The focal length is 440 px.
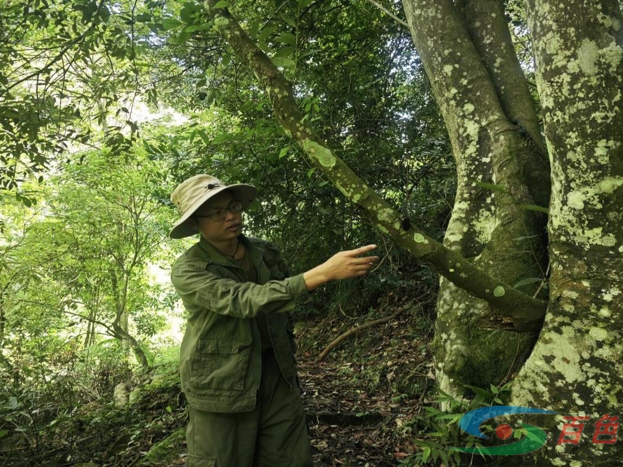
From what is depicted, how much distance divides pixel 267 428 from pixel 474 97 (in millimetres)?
2538

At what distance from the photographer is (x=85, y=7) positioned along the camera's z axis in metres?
3.14

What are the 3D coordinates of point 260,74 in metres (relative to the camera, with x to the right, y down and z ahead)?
(-0.25, -0.78, 2.17)

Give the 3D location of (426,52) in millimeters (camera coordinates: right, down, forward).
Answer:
(826, -1303, 3136)

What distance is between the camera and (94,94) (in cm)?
440

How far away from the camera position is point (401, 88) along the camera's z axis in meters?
6.06

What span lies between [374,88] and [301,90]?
109 cm

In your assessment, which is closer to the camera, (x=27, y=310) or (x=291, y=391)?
(x=291, y=391)

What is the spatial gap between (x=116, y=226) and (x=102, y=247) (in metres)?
0.53

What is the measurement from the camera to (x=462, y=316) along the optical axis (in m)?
2.72

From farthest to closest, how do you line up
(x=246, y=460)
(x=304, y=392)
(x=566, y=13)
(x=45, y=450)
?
(x=304, y=392)
(x=45, y=450)
(x=246, y=460)
(x=566, y=13)

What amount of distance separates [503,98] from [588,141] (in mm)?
1223

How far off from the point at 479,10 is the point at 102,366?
712cm

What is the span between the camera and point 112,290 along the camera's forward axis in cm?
990

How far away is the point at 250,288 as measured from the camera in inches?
86.0

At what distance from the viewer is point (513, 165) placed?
9.12 feet

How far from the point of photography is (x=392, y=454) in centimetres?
308

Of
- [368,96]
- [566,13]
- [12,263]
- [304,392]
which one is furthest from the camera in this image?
[12,263]

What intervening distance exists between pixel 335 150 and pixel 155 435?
3499 mm

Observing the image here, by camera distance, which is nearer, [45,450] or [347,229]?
[45,450]

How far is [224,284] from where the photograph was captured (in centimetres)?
230

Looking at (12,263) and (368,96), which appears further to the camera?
(12,263)

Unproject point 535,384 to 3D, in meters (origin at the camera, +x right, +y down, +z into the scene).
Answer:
(1.14, 0.77, 2.21)
